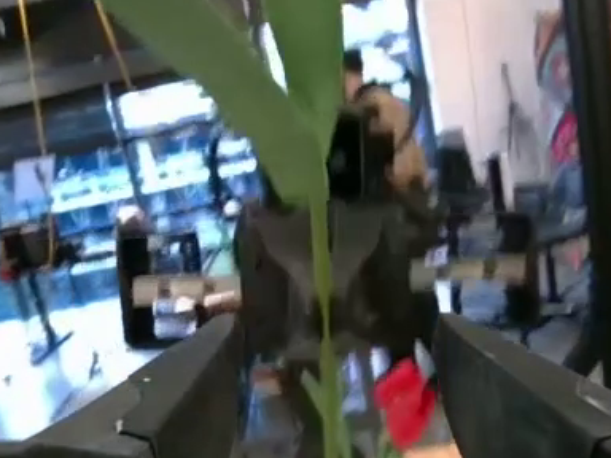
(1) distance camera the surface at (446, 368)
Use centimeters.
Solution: approximately 9.8 cm
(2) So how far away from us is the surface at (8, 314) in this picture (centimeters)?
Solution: approximately 448.0 cm
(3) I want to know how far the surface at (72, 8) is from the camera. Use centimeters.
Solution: approximately 425.9 cm
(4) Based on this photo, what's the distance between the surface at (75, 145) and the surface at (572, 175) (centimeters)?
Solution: approximately 376.8 cm
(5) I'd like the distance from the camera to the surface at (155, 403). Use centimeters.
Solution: approximately 6.6 cm
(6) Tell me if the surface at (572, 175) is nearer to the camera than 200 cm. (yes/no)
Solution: no
